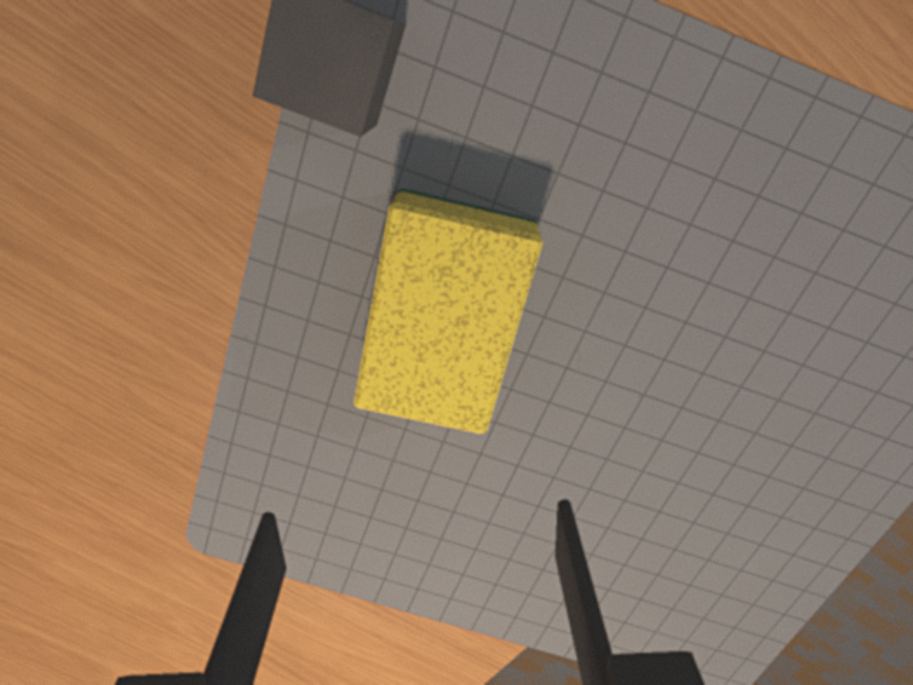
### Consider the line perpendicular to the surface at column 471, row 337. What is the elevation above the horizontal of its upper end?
~90 degrees

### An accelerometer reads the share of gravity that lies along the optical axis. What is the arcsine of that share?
~65 degrees

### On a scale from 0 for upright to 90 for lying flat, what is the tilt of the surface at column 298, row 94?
~90 degrees

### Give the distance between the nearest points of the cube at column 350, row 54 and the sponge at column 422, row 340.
~0.027 m

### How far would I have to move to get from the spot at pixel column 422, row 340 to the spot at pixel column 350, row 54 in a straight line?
~0.110 m

